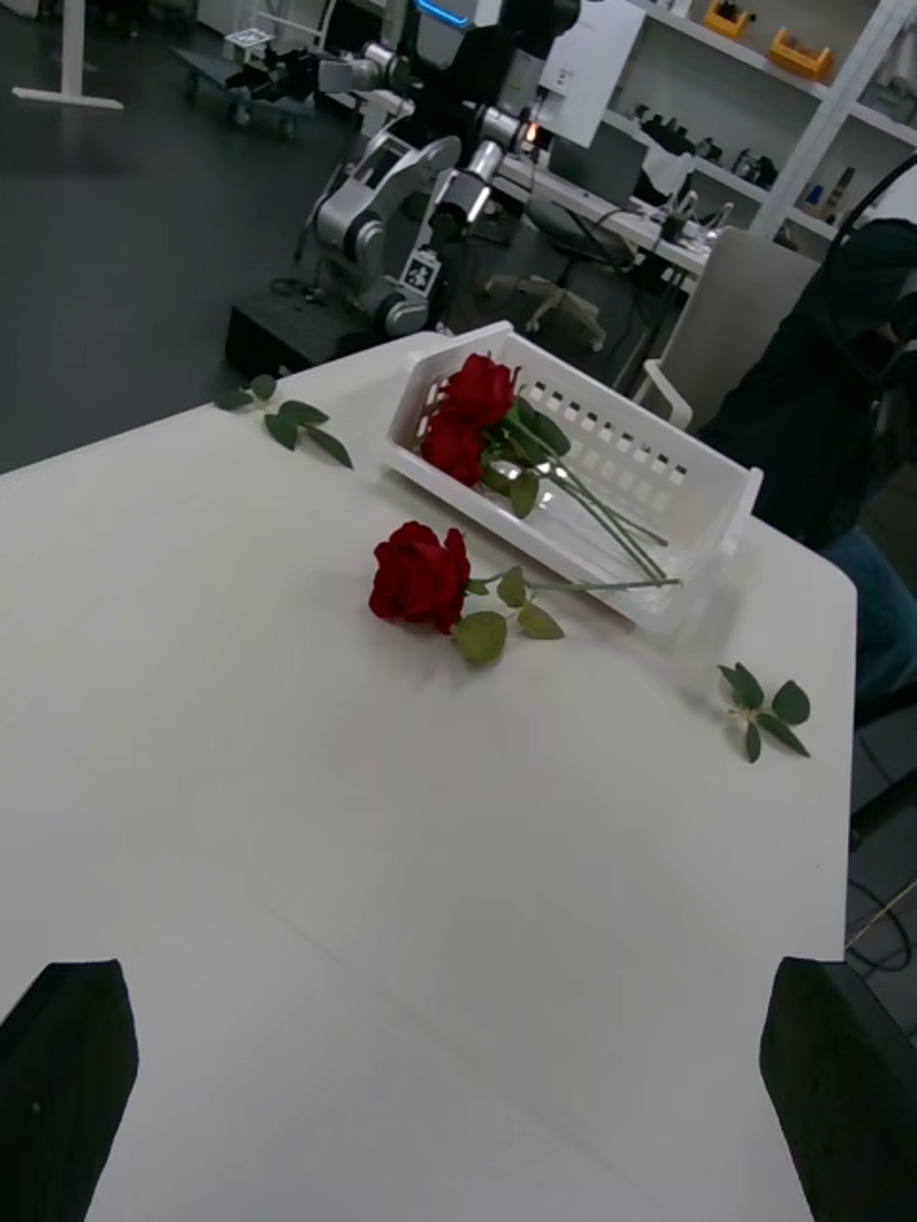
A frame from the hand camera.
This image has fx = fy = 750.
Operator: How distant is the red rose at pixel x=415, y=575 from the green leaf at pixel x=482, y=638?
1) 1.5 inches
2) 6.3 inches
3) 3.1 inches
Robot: 3
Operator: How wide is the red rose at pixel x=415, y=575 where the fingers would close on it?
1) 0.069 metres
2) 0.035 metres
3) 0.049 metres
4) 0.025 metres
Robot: 1
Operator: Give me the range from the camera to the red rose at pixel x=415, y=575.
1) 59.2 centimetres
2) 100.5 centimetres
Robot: 1
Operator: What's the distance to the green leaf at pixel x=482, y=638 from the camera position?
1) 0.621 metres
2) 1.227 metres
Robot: 1
